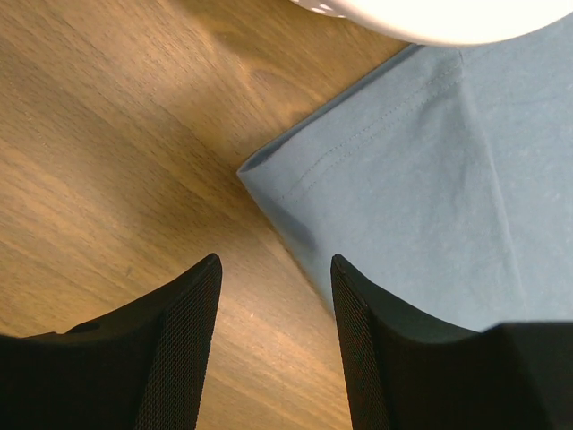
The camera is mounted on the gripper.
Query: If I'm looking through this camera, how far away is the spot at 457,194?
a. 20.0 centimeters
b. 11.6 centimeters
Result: a.
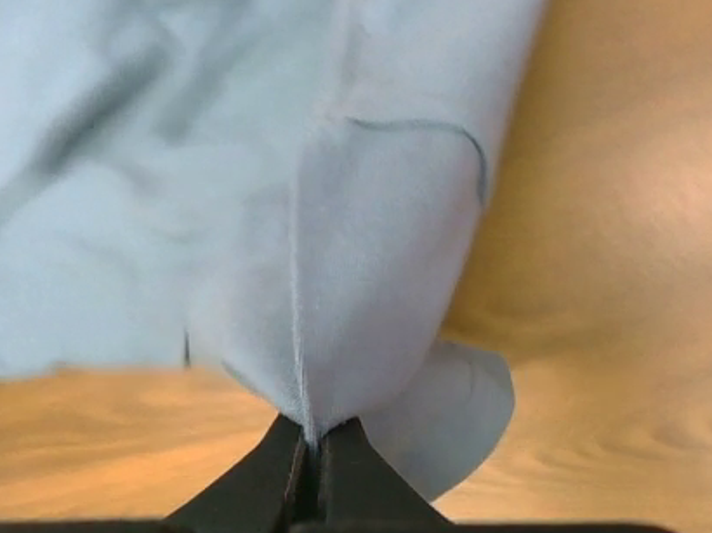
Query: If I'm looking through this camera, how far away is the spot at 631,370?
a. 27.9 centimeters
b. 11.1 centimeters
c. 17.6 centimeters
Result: a.
